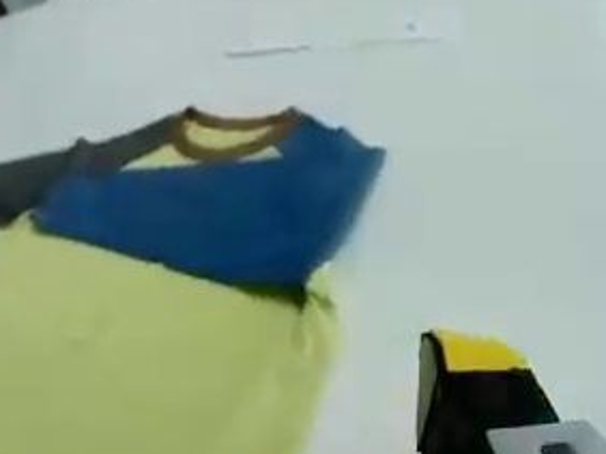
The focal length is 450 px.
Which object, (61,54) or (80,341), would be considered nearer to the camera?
(80,341)

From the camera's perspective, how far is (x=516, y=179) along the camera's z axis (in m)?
0.332

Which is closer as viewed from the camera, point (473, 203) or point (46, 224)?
point (473, 203)

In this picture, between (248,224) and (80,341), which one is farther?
(248,224)

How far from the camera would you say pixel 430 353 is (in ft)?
0.343

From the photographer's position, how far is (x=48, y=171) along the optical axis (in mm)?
476

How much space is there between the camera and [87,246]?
0.374 m

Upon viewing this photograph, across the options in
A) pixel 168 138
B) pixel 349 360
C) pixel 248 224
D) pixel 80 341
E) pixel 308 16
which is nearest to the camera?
pixel 349 360

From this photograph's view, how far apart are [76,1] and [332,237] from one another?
1206 mm

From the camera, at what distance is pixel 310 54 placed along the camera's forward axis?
53.0 centimetres

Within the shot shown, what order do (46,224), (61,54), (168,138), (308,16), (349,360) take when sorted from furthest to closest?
(61,54) > (308,16) > (168,138) > (46,224) > (349,360)

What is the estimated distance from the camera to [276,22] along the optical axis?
0.619m

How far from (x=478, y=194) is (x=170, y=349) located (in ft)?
0.805

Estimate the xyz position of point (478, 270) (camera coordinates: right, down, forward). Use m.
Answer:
(0.119, 0.032, 0.291)

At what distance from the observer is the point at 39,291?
34.3cm

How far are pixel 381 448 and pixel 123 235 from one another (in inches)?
10.78

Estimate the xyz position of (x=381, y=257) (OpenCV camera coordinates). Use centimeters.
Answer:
(5.5, 2.2, 31.7)

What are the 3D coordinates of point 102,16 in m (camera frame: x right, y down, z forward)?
(-0.442, -0.479, 0.883)

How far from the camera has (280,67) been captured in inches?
20.63

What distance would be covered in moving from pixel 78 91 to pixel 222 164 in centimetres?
36.7

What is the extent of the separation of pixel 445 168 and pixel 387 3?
13.60 inches

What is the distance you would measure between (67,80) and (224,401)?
0.637 meters

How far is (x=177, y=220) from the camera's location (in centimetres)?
37.5
